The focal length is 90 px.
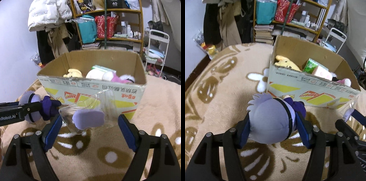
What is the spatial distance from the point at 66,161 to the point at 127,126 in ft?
0.543

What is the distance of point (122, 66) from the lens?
244 millimetres

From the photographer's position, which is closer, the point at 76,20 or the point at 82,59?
the point at 82,59

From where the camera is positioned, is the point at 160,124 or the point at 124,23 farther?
the point at 124,23

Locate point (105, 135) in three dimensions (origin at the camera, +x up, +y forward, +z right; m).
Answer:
(-0.102, 0.175, 0.033)

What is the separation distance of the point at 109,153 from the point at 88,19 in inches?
38.12

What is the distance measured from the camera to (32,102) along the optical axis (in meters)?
0.149

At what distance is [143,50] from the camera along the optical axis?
2.193 ft

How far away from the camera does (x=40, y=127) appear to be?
0.673 feet

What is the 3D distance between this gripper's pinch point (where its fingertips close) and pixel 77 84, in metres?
0.062

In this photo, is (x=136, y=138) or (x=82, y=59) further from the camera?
(x=82, y=59)

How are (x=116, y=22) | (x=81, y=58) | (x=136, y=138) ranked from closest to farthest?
(x=136, y=138) < (x=81, y=58) < (x=116, y=22)

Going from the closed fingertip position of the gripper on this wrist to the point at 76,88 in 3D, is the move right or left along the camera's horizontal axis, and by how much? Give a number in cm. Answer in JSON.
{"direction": "left", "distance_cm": 2.9}

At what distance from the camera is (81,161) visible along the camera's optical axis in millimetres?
139

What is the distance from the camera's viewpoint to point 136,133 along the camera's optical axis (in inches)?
2.63

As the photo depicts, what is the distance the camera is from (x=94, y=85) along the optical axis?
14.1cm

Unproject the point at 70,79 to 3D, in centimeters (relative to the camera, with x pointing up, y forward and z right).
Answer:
(2.0, 15.1, -3.6)

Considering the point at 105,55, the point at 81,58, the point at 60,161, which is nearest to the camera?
the point at 60,161

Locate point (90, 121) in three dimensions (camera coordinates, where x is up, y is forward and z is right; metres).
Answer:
(-0.039, 0.103, 0.000)

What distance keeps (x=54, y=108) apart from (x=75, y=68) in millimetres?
186

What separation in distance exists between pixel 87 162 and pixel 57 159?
7.4 cm

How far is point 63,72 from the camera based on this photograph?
0.961 feet

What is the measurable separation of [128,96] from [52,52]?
3.441ft

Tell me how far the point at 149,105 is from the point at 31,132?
1.197ft

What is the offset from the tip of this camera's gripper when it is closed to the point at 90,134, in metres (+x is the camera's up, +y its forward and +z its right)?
(-0.064, 0.053, -0.002)

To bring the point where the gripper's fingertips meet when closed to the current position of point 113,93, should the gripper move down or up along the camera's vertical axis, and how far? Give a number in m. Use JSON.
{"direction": "up", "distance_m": 0.035}

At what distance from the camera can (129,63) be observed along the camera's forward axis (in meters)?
0.227
